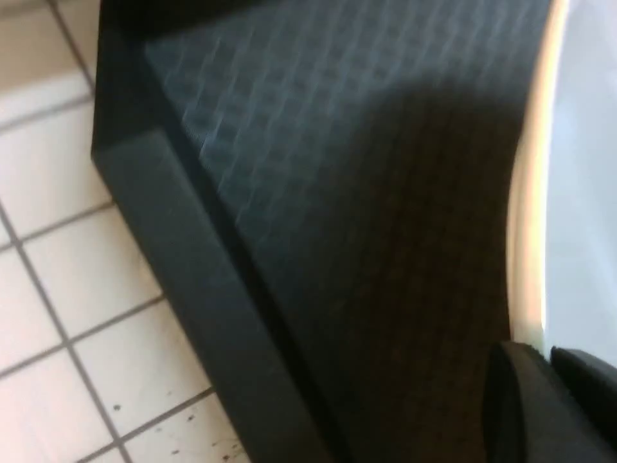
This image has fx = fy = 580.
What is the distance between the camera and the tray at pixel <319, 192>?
0.235 m

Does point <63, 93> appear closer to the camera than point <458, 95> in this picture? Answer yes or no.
Yes

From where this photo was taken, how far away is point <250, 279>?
0.209 m

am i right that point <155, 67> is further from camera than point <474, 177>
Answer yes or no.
No

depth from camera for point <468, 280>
0.250 m

